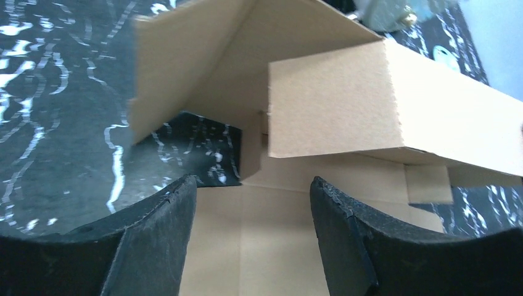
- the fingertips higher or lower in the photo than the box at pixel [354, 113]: lower
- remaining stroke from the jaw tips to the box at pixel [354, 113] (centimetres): 0.8
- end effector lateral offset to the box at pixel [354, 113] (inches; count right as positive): +1.9
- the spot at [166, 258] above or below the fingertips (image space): below
